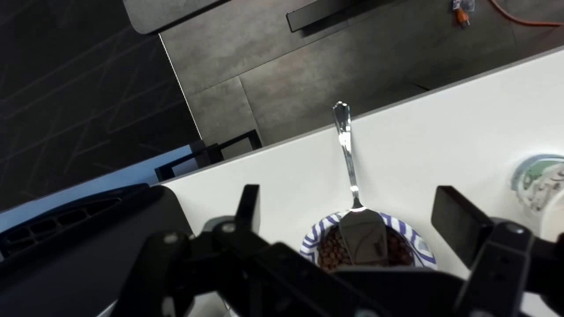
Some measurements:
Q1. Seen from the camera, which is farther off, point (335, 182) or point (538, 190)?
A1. point (335, 182)

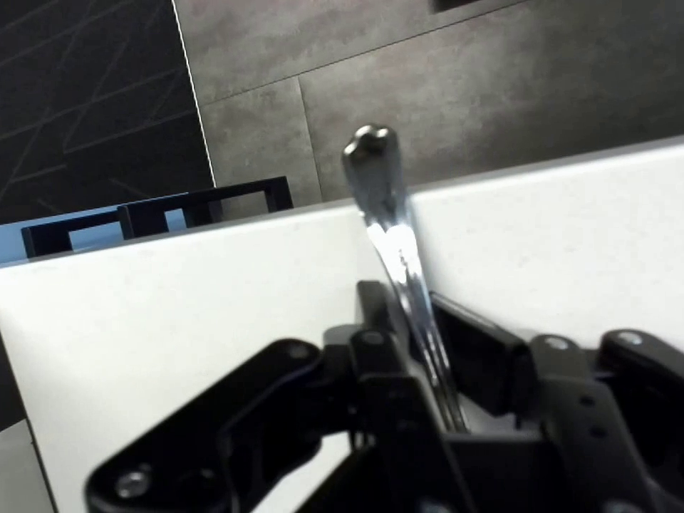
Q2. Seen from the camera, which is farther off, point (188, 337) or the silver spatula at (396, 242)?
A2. point (188, 337)

